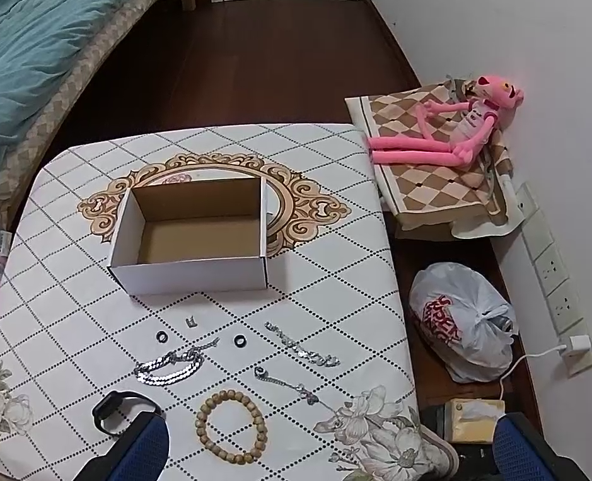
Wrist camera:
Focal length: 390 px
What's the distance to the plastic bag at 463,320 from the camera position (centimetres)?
Around 72.9 centimetres.
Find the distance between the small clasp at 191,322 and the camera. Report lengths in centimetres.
Around 44.2 centimetres.
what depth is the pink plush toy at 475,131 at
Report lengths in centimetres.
Around 85.1 centimetres.
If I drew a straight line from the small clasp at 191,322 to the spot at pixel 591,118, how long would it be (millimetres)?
Around 756 millimetres.
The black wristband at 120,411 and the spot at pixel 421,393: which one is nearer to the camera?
The black wristband at 120,411.
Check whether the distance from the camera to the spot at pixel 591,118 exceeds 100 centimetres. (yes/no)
No.
